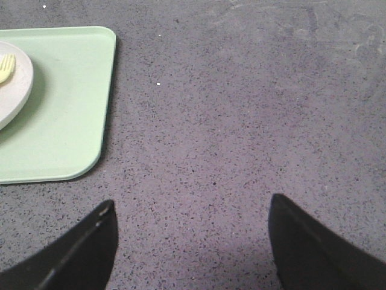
[request] quick check: the tray at [66, 121] left or right of the tool tip
[reply] Left.
[request] How much further along its pointing direction must the tool tip go to reach the level of the tray at [66, 121]?
[reply] ~9.6 inches.
